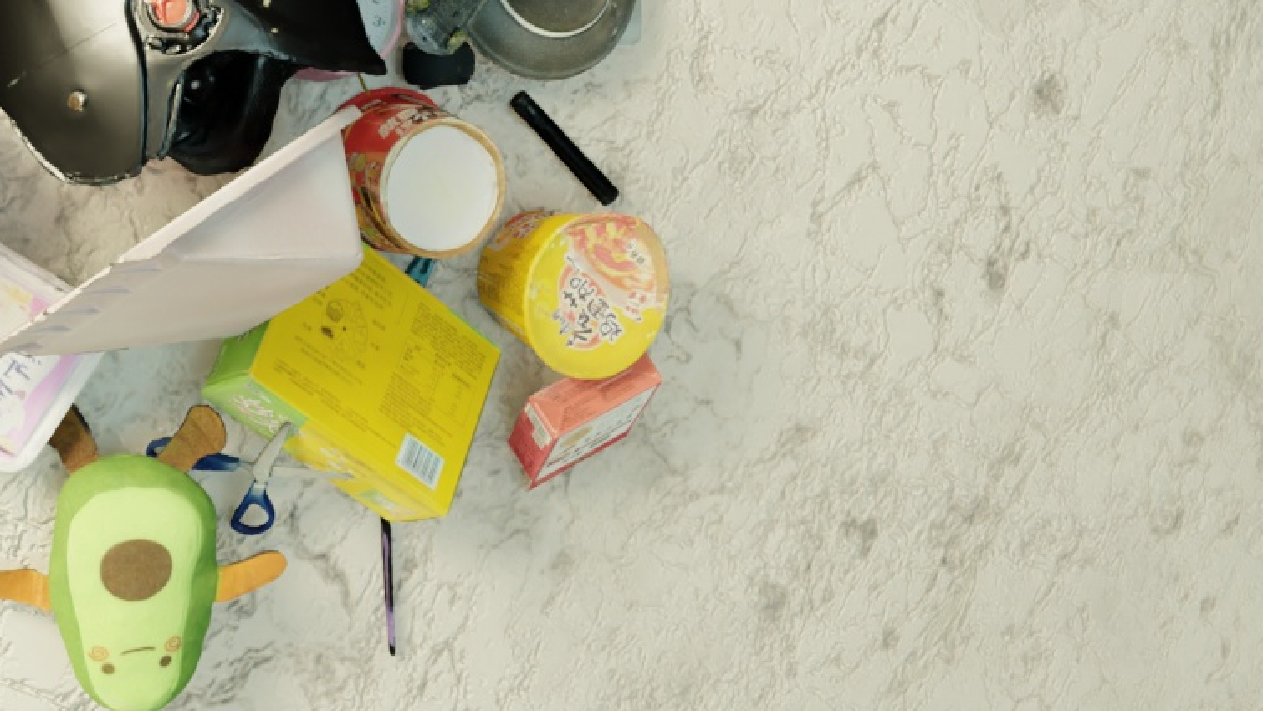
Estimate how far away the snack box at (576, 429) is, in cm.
131.2
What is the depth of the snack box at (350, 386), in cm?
119.0
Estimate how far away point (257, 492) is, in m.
1.164
